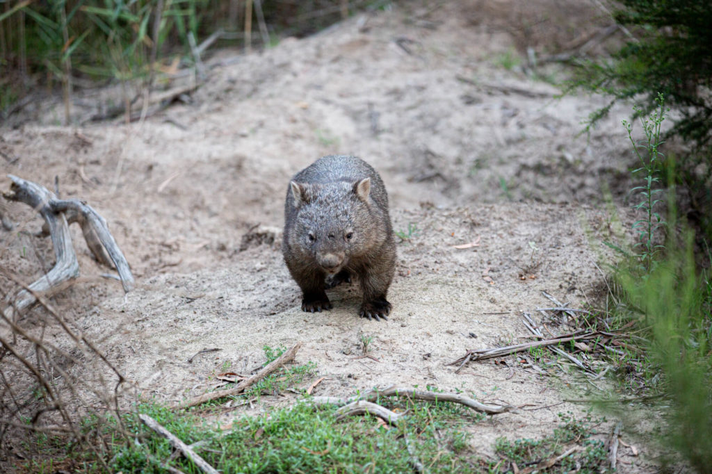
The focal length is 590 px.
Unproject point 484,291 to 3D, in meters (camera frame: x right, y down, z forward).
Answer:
(0.96, 0.41, 4.40)

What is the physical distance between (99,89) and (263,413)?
276 inches

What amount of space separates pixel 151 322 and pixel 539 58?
6675 millimetres

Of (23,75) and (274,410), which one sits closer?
(274,410)

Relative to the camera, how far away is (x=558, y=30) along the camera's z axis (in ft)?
28.4

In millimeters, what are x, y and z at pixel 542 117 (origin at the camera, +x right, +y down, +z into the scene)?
(2190, -1407, 6902)

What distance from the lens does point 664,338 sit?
2490mm

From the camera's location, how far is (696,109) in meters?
5.29

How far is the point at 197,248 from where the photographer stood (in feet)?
19.0

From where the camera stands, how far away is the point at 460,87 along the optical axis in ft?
25.4

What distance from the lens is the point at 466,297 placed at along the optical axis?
4320 mm

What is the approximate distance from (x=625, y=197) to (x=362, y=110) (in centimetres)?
344

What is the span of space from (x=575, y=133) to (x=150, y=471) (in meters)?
5.58

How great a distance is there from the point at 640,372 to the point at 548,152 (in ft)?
11.4

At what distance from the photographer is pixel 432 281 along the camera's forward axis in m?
4.51

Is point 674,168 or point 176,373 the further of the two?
point 674,168

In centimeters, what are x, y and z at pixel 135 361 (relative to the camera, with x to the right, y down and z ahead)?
(-138, 78, 369)

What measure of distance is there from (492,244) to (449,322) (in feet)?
3.80

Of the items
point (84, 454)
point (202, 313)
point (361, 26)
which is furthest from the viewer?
point (361, 26)

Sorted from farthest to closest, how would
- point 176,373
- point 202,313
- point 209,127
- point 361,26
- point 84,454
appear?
1. point 361,26
2. point 209,127
3. point 202,313
4. point 176,373
5. point 84,454

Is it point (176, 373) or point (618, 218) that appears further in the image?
point (618, 218)

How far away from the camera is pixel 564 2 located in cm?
891

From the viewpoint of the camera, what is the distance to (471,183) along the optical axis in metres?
6.59
